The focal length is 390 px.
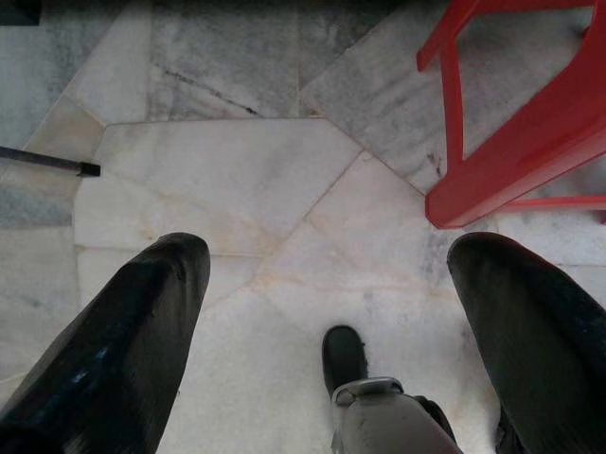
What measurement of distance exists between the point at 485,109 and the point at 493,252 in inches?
26.57

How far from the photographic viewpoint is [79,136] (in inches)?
28.27

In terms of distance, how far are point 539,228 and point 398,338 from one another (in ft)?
0.984

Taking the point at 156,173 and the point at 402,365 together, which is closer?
the point at 402,365

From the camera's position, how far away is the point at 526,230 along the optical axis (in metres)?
0.640

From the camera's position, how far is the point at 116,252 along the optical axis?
2.243ft

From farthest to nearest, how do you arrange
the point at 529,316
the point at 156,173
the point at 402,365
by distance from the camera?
the point at 156,173, the point at 402,365, the point at 529,316

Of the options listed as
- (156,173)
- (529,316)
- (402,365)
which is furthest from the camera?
(156,173)

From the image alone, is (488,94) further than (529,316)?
Yes

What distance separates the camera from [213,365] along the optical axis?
2.113 feet

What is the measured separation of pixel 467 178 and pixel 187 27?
0.582 m

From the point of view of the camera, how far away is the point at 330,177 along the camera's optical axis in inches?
26.46

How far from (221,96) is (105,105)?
0.728 ft

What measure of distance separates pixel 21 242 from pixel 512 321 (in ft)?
2.741

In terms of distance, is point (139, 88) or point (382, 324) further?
point (139, 88)

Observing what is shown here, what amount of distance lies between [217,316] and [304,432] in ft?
0.775

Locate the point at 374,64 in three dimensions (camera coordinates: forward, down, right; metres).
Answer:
(0.691, -0.296, 0.127)

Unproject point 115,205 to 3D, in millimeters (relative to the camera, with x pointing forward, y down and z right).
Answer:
(695, -41, -340)

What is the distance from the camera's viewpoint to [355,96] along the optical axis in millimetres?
687

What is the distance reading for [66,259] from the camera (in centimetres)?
68.9

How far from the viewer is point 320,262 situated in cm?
65.5

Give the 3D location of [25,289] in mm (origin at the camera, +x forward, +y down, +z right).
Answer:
(687, 110, -499)

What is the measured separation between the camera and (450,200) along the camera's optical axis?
1.849 feet
